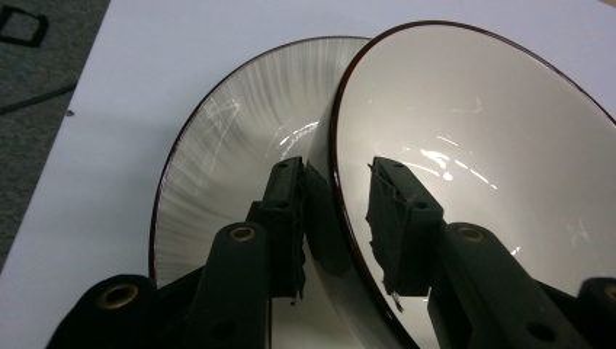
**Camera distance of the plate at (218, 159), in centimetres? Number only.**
11.4

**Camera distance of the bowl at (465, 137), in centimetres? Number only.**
15.4

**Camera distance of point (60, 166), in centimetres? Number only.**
11.4

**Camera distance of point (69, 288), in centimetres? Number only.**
10.1

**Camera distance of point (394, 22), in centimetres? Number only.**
21.3

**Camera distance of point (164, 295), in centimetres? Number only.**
6.1

